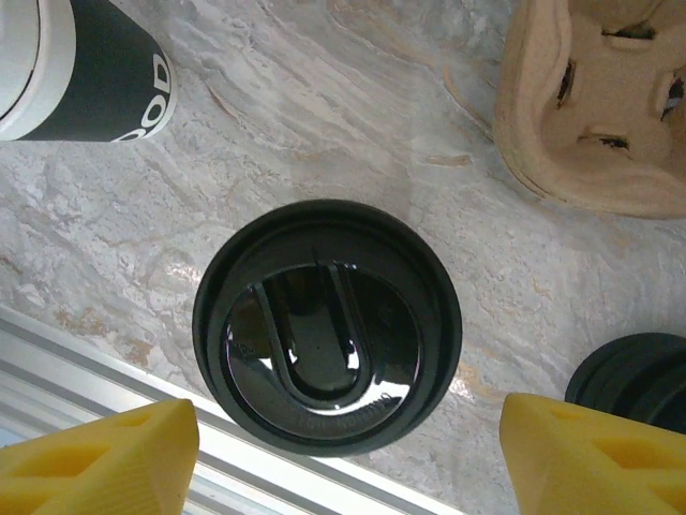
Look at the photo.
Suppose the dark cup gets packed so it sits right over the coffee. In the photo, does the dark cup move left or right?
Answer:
right
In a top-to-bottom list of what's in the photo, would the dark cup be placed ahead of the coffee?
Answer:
yes
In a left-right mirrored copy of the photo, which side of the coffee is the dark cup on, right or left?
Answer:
right
